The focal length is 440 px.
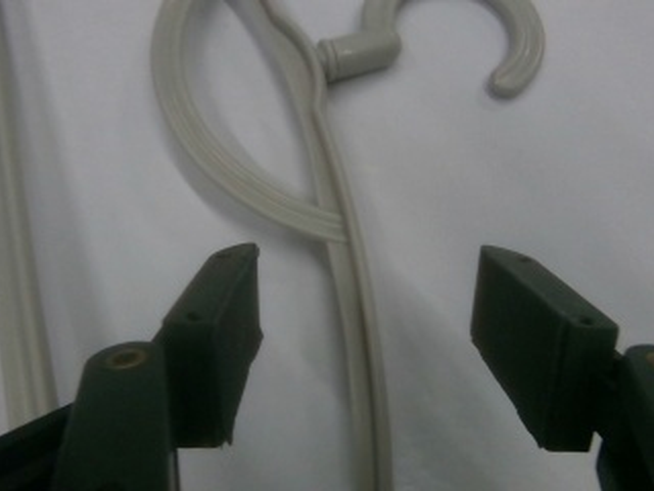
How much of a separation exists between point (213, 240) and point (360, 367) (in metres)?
0.057

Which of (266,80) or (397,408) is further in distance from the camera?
(266,80)

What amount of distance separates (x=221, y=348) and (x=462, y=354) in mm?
78

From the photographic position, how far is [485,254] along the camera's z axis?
3.65 inches

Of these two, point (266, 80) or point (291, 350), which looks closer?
point (291, 350)

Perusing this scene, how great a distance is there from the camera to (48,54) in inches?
6.14

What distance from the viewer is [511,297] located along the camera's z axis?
0.271 feet

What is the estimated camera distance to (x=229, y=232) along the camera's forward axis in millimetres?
135

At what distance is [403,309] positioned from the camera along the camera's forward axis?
127 millimetres

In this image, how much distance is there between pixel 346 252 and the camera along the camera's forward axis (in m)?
0.126

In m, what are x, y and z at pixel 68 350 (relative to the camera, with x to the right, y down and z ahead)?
(-0.073, 0.030, 0.123)

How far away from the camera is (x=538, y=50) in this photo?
5.97 inches

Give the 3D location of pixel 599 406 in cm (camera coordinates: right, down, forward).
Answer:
(4.2, 2.5, 6.8)

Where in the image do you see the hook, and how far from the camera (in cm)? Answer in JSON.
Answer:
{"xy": [358, 50], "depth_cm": 14.3}

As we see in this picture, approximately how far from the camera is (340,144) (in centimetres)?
14.4

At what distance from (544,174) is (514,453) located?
84 mm

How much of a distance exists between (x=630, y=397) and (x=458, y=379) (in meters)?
0.063

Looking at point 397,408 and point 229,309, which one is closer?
point 229,309
